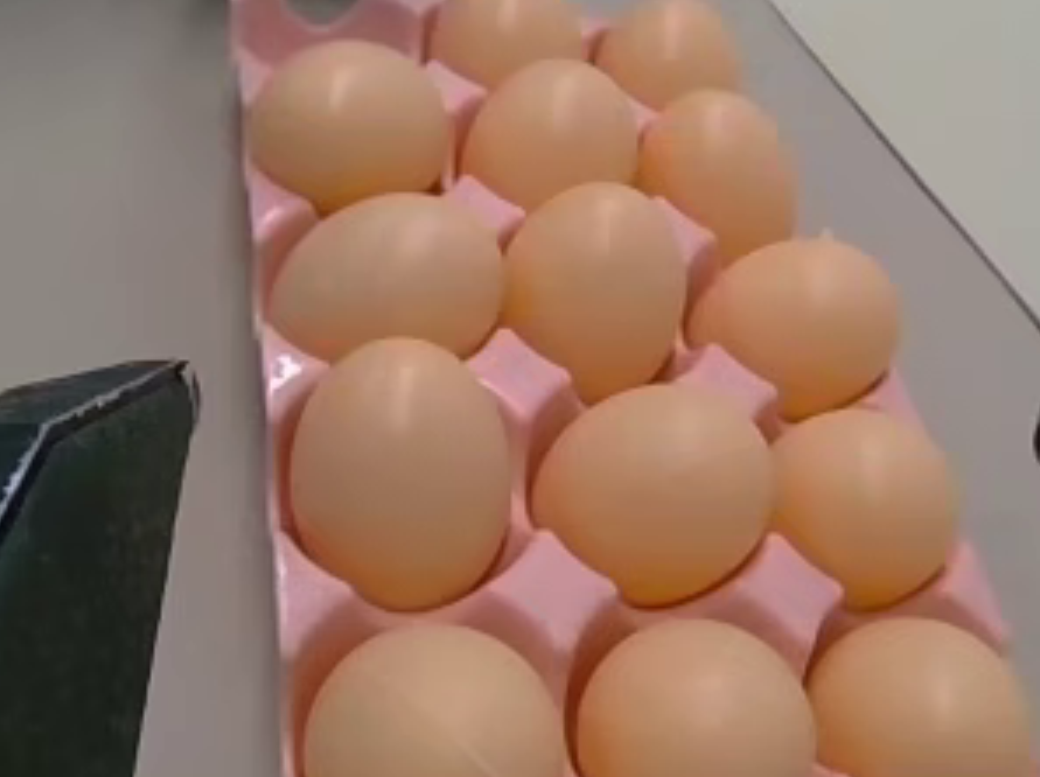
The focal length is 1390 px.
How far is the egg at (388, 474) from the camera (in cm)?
23.9
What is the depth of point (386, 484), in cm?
23.3
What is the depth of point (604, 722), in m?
0.220
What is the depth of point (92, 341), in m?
0.288
